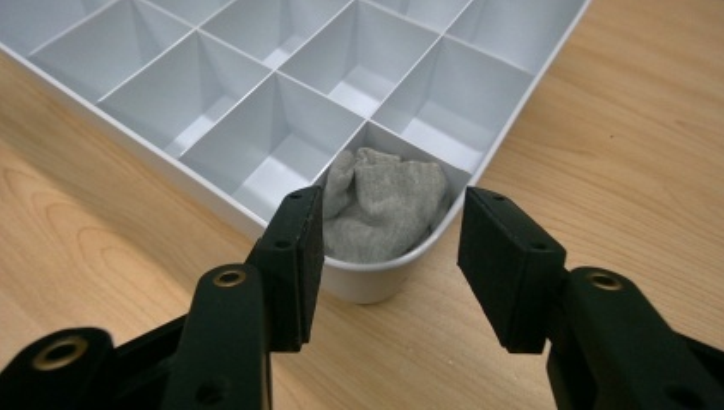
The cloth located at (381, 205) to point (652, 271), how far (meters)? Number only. 0.164
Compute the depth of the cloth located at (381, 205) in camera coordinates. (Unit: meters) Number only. 0.176
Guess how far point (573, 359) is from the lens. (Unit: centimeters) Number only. 6.5
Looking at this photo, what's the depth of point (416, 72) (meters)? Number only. 0.217
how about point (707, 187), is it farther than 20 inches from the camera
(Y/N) N
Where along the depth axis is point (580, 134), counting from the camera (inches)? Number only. 10.0
